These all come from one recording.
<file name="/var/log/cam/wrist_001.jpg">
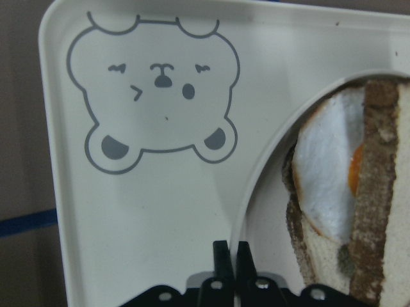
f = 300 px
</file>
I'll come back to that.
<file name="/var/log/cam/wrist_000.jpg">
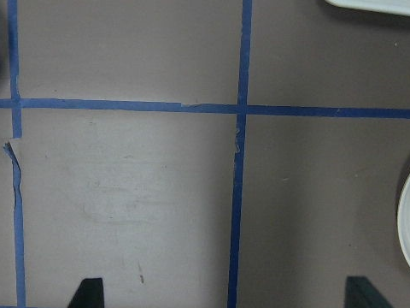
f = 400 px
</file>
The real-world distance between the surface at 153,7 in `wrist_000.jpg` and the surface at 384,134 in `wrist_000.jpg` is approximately 278 mm.
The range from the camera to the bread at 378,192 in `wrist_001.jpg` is 156 mm.
